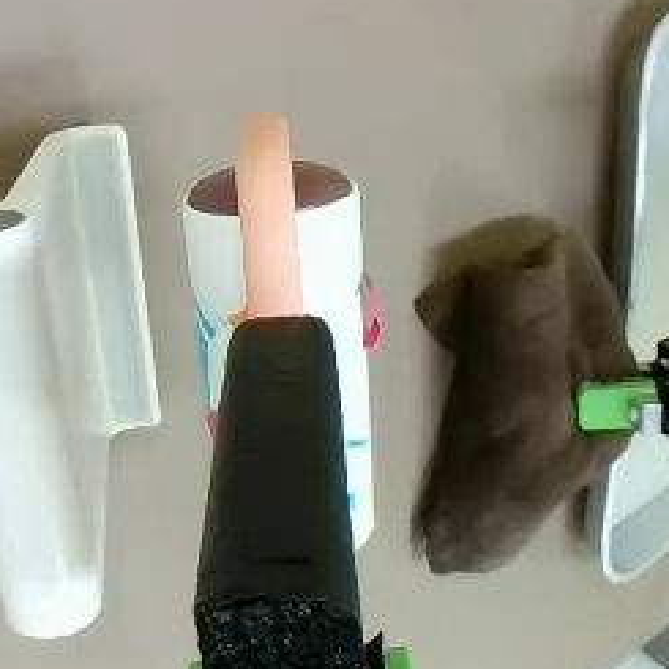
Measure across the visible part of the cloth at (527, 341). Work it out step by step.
Actual size ≈ 15.9 cm
Edge pixels: (527, 219), (527, 542)
Apparent size = 542 - 219 = 323 px
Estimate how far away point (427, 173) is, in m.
0.406
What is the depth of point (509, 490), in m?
0.456
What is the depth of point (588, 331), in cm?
43.6
